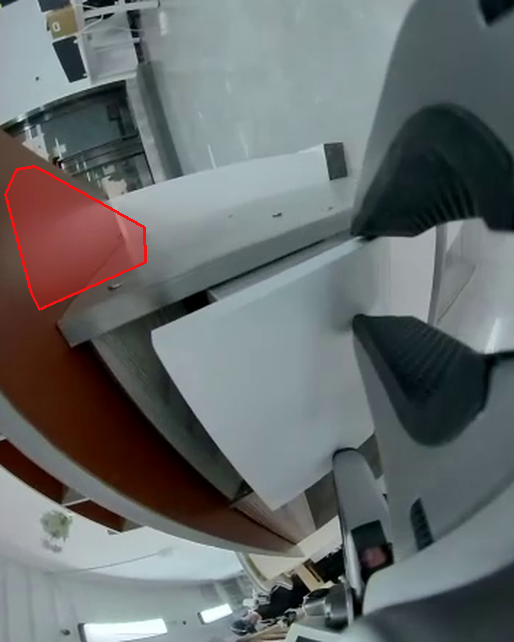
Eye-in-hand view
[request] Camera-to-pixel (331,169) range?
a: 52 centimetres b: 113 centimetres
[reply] a
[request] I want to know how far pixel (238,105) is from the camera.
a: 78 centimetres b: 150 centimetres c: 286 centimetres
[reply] a
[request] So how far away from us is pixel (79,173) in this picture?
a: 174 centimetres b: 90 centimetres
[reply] a
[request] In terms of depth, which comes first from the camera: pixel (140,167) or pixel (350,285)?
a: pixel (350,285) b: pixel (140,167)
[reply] a
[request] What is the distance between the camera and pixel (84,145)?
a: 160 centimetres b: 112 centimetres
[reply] a
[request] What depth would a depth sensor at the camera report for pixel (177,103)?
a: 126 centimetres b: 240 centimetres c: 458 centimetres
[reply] a
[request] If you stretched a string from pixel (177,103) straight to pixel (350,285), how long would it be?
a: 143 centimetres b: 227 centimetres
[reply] b
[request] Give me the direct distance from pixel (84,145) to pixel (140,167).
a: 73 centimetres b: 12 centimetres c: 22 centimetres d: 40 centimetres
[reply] a
